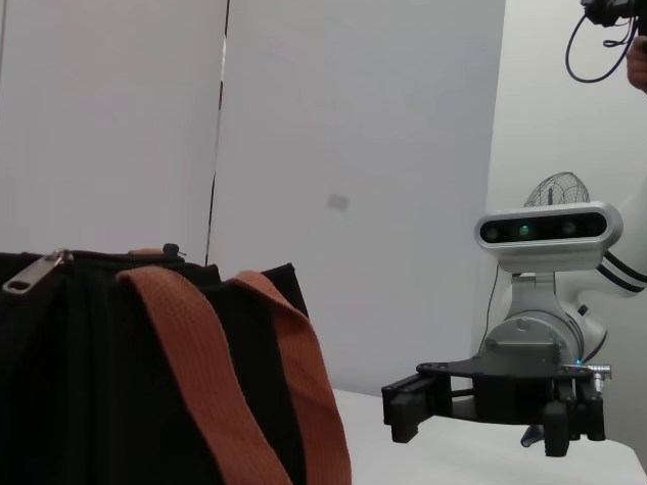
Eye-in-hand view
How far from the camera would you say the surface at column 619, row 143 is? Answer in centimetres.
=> approx. 174.6 centimetres
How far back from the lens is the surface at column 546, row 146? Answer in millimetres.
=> approx. 1793 millimetres
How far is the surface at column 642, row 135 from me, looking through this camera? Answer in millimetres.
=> approx. 1732 millimetres
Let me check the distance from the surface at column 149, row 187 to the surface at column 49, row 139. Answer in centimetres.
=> approx. 16.8 centimetres
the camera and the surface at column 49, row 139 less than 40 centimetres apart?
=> no
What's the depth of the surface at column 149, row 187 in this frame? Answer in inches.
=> approx. 29.6 inches
